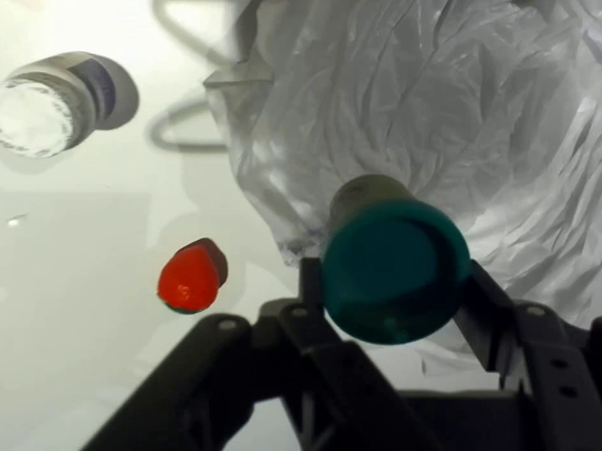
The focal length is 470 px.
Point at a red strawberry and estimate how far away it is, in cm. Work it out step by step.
Pixel: (189, 281)
Edge pixels: (166, 305), (221, 251)
Apparent size = √((221 − 166)² + (305 − 251)²) = 77 px
True size ≈ 5.8 cm
Distance from the camera = focal length × true size / apparent size = 470 × 5.8 / 77 = 35.4 cm
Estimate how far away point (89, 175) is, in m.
0.33
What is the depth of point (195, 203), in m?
0.35
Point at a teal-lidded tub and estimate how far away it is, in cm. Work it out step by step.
Pixel: (395, 255)
Edge pixels: (323, 249), (469, 275)
Apparent size = √((469 − 323)² + (275 − 249)²) = 148 px
True size ≈ 4.8 cm
Distance from the camera = focal length × true size / apparent size = 470 × 4.8 / 148 = 15.2 cm
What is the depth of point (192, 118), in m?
0.32
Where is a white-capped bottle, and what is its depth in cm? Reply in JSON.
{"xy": [42, 111], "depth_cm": 22.6}
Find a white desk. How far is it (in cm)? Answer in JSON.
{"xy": [52, 252], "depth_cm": 35.1}
